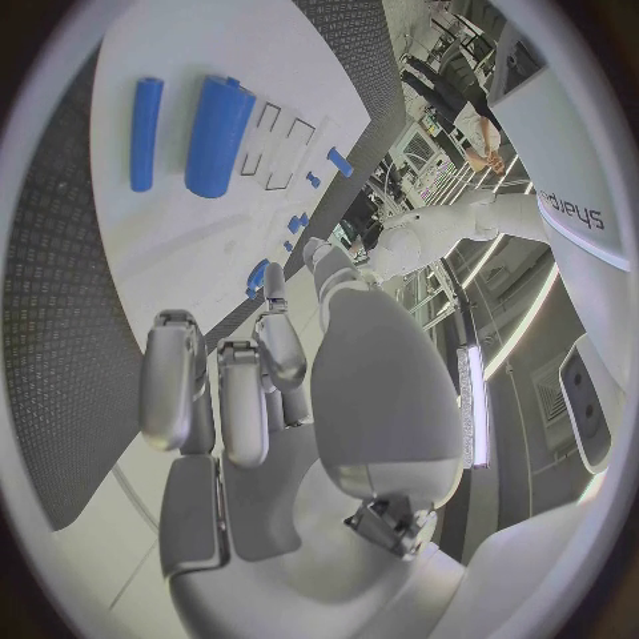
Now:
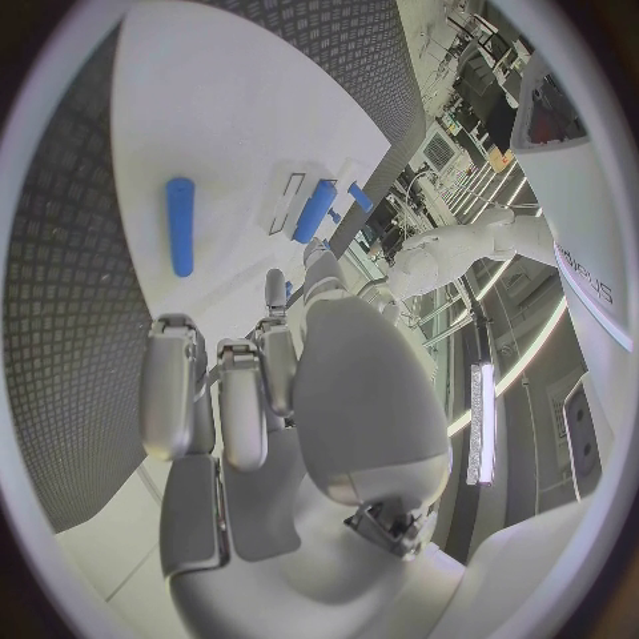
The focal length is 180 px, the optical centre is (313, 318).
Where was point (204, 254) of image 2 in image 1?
[167, 182]
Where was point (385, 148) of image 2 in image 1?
[365, 121]
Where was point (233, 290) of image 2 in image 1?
[202, 247]
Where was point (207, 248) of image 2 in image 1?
[171, 173]
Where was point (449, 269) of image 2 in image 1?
[431, 248]
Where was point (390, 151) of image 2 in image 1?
[370, 126]
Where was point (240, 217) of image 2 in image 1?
hidden
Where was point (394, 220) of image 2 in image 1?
[375, 215]
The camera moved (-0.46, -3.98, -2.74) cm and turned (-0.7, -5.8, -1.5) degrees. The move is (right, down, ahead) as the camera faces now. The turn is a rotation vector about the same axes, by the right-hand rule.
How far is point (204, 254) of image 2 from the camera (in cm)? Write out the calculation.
Match in image 1: (167, 182)
Lens distortion: too large to triangulate
Estimated depth ≈ 12.2 cm
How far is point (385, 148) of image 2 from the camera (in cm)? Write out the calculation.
Match in image 1: (365, 121)
Lens distortion: too large to triangulate
Estimated depth ≈ 25.6 cm
